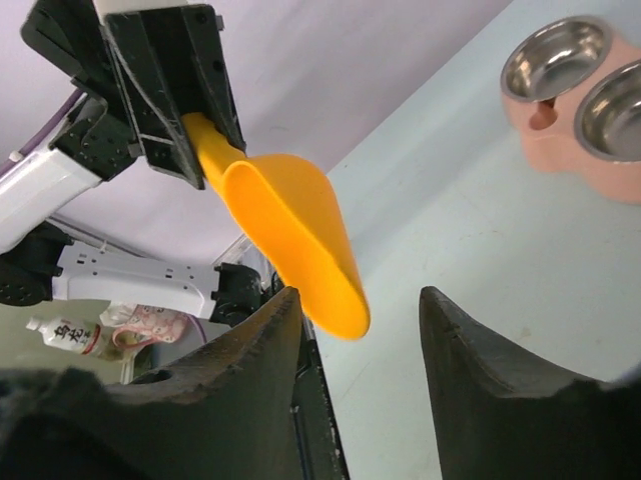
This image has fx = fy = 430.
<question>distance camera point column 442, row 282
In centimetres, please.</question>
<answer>Roughly 54.0 centimetres from the viewpoint.</answer>
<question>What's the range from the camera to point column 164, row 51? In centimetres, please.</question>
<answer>The depth is 29.9 centimetres.</answer>
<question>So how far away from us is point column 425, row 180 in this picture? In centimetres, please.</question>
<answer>It's 64.9 centimetres away.</answer>
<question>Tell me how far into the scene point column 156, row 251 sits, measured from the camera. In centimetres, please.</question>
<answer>I'd estimate 96.9 centimetres.</answer>
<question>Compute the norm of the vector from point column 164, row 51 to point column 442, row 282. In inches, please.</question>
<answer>Straight line: 15.7 inches.</answer>
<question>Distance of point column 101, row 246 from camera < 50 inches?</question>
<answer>yes</answer>
